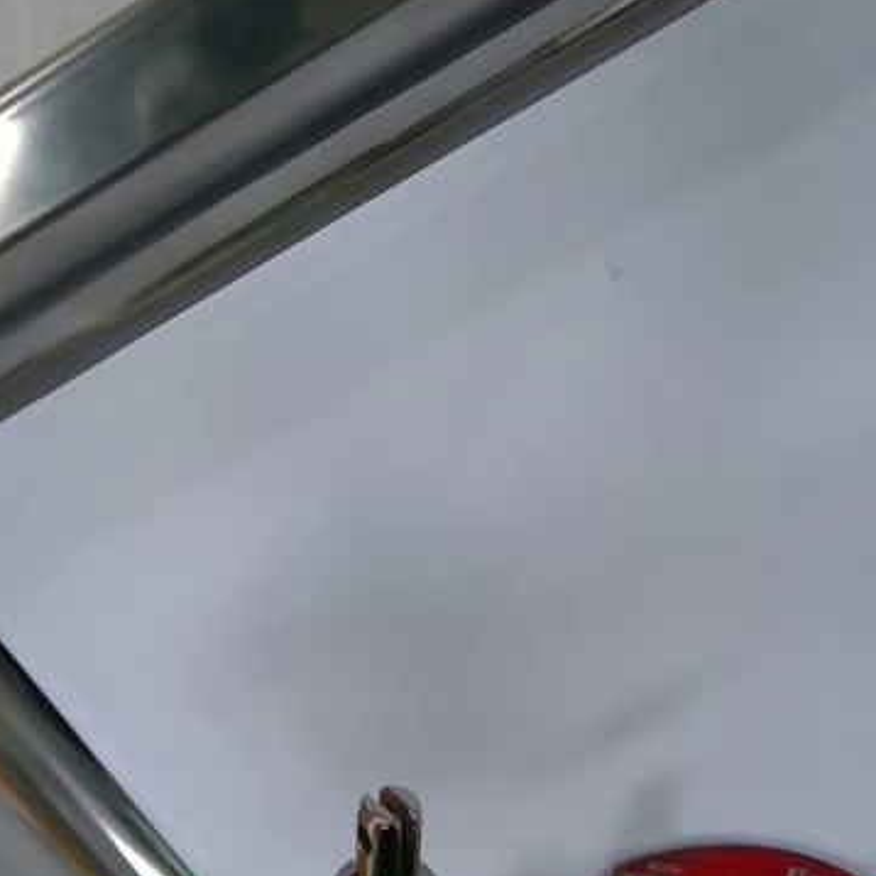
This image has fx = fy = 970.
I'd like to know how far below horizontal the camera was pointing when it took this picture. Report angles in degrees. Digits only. 77
